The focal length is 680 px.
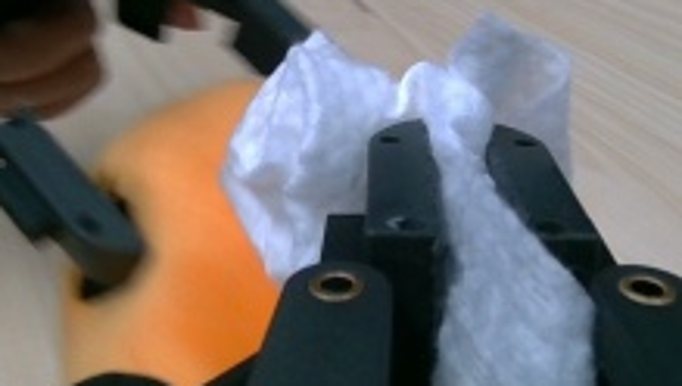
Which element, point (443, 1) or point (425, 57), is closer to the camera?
point (425, 57)

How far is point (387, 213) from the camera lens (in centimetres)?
7.5

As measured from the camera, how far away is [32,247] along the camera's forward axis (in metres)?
0.28

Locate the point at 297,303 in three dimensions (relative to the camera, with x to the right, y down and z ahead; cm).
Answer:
(-0.4, 1.1, 6.7)

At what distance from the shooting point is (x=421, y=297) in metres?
0.07

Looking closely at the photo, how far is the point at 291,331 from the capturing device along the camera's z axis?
0.209 ft

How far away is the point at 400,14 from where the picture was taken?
0.38 metres

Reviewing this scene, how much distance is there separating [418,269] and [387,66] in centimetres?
27.5

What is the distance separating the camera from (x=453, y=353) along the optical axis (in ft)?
0.23

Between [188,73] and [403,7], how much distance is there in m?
0.13

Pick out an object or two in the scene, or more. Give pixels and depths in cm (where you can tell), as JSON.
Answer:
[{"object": "toy", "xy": [182, 269]}, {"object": "wipe", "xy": [502, 269], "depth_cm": 7.3}]

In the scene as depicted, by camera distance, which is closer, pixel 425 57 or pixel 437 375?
pixel 437 375

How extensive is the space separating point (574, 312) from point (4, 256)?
0.869ft

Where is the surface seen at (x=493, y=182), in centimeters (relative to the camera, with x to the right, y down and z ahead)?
(2.0, -0.1, 8.7)

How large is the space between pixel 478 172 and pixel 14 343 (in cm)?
21.5

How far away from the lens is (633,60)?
0.31m

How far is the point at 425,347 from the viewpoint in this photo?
0.245 ft

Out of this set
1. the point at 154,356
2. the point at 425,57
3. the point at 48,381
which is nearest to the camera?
the point at 154,356
